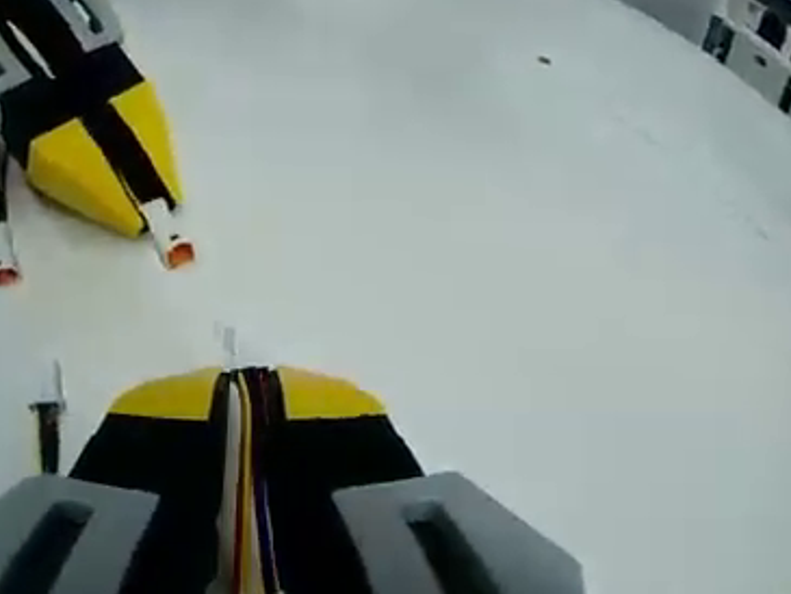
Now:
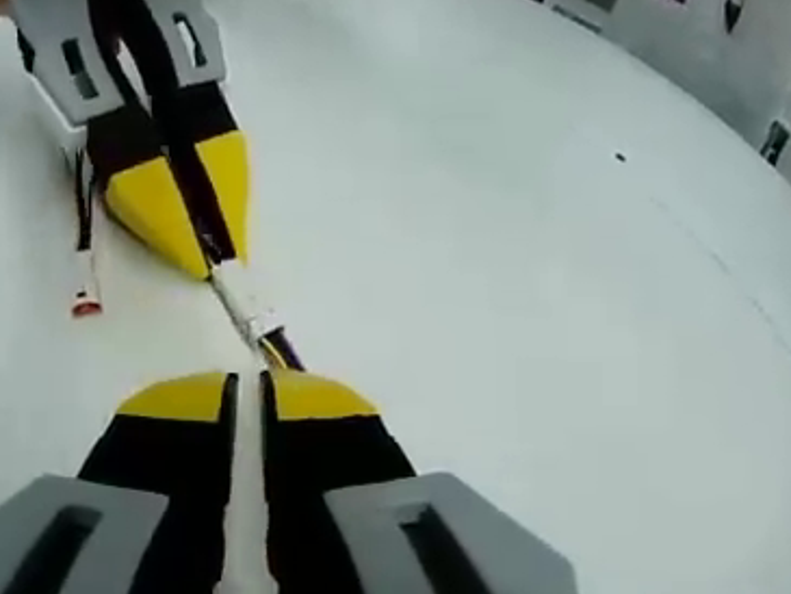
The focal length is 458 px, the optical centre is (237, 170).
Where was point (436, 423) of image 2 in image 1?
[379, 339]
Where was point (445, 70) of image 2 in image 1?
[358, 4]
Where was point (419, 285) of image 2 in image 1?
[343, 206]
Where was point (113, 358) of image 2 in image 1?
[48, 323]
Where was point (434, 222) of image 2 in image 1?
[353, 145]
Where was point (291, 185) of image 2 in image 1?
[205, 133]
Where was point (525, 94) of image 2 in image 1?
[443, 15]
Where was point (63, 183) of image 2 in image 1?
out of view
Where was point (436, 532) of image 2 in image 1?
on the gripper
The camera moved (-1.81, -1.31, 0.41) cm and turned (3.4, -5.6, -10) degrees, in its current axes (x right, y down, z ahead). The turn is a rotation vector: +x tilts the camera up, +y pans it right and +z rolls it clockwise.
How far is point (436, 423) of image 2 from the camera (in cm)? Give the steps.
Match in image 1: (379, 339)
Lens distortion: too large to triangulate
Depth ≈ 12.5 cm
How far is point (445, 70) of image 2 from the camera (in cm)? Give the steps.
Match in image 1: (358, 4)
Lens distortion: too large to triangulate
Depth ≈ 37.1 cm
